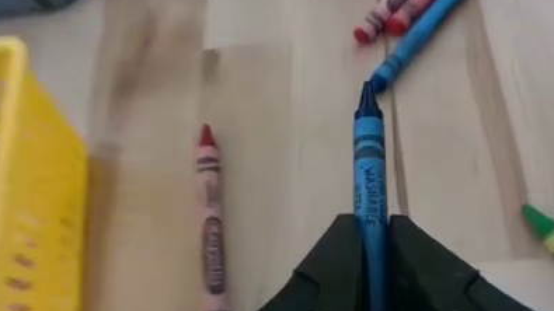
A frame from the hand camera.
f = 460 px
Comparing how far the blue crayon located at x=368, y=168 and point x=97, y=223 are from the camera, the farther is point x=97, y=223.
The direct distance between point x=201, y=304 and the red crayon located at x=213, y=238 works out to 2.4 cm.
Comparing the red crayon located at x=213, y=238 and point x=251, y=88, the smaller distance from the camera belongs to the red crayon located at x=213, y=238.
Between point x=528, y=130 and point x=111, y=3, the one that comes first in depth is point x=528, y=130.
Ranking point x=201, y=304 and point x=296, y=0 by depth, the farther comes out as point x=296, y=0.
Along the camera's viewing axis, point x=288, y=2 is 22.5 cm out.
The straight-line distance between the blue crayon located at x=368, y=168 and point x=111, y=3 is 20.3 cm.
